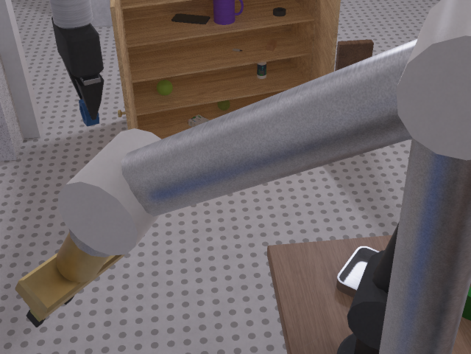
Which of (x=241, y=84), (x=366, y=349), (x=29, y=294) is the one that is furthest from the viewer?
(x=241, y=84)

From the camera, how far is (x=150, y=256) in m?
2.06

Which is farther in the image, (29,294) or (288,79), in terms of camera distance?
(288,79)

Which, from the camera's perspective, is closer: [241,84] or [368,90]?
[368,90]

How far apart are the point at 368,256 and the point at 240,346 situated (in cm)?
84.5

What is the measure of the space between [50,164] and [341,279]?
5.940ft

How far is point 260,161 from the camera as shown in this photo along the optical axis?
384 mm

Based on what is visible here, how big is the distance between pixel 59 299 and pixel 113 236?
146 millimetres

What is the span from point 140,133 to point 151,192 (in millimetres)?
70

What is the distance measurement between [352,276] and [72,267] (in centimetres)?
56.7

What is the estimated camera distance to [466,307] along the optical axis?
0.91 m

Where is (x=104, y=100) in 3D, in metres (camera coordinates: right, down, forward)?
(-0.648, -0.376, 2.924)

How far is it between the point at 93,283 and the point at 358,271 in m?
1.20

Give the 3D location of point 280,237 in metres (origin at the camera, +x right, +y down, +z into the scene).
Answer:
(0.160, 0.216, 2.130)

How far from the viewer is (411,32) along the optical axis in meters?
3.50

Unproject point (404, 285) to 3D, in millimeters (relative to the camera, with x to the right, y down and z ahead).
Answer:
(119, 76, 417)

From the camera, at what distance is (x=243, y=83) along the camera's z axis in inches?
106.32

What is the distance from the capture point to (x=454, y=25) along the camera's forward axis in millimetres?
304

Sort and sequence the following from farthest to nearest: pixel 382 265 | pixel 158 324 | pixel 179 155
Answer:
pixel 158 324 > pixel 382 265 > pixel 179 155

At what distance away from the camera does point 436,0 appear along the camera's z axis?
390.2 centimetres

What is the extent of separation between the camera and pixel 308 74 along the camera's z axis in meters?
2.68

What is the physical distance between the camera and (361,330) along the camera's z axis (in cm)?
73.1
